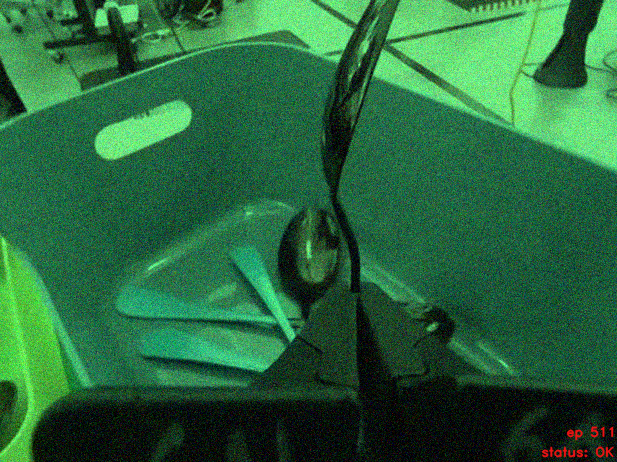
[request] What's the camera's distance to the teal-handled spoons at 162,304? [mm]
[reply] Roughly 260 mm.
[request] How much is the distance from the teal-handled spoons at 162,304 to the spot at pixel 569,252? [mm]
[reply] Just about 222 mm.
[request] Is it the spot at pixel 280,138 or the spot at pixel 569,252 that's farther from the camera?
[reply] the spot at pixel 280,138
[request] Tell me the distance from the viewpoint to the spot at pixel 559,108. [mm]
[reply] Roughly 2093 mm.
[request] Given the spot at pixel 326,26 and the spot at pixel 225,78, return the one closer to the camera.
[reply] It's the spot at pixel 225,78.
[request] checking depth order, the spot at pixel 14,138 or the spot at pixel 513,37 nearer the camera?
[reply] Should be the spot at pixel 14,138.
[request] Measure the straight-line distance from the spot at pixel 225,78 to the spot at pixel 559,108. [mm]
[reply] 2303 mm
